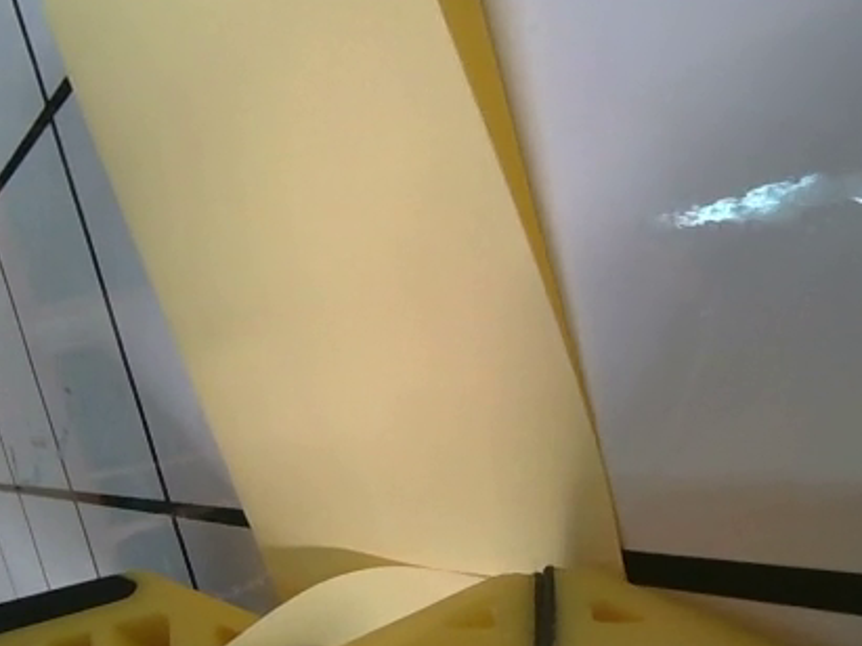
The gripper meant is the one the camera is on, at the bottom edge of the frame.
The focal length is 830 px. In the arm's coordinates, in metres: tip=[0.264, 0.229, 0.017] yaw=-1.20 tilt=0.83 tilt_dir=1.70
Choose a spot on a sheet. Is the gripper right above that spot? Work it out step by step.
Sheet: pixel (321, 221)
Going straight down, the gripper lands at: (582, 596)
Gap right in the image ≈ -0.047 m
Gap up in the image ≈ 0.040 m
Image right, in the arm's axes = (cos(yaw), sin(yaw)) = (cos(-1.20), sin(-1.20)) = (0.362, -0.932)
Image up, in the arm's axes = (-sin(yaw), cos(yaw)) = (0.932, 0.362)
Move = gap right × image right + gap up × image up = -0.047 × (0.362, -0.932) + 0.040 × (0.932, 0.362) = (0.020, 0.058) m
Target = tip + move = (0.264, 0.229) + (0.020, 0.058) = (0.284, 0.287) m
Length of the move = √(0.020² + 0.058²) = 0.061 m
Lined up (within 0.02 m)? 0.061 ≥ 0.02, so no
